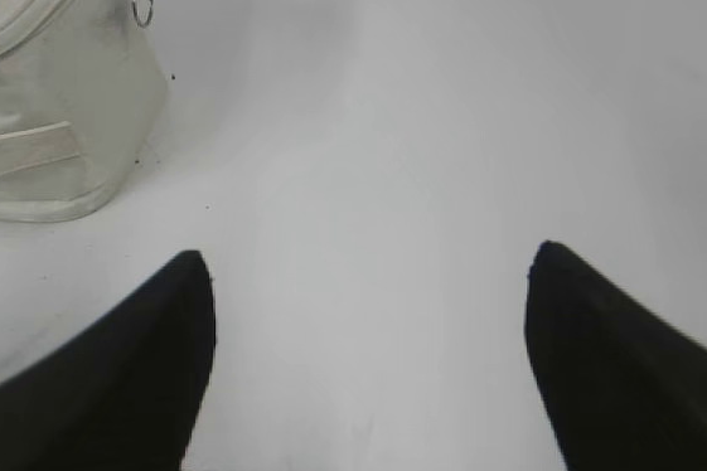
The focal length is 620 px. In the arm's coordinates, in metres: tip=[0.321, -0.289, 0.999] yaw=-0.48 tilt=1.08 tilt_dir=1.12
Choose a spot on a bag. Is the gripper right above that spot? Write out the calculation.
Bag: pixel (49, 103)
Where the gripper would land: below the image
Gap right in the image: about -0.160 m
Gap up in the image: about 0.160 m
Image right, in the arm's axes = (cos(yaw), sin(yaw)) = (cos(-0.48), sin(-0.48)) = (0.887, -0.462)
Image up, in the arm's axes = (-sin(yaw), cos(yaw)) = (0.462, 0.887)
Move = gap right * image right + gap up * image up = -0.160 * (0.887, -0.462) + 0.160 * (0.462, 0.887) = (-0.068, 0.216) m
New position = tip + move = (0.321, -0.289) + (-0.068, 0.216) = (0.253, -0.073) m
Distance to move = sqrt((-0.068)^2 + 0.216^2) = 0.226 m
Lined up (within 0.02 m)? 0.226 >= 0.02, so no
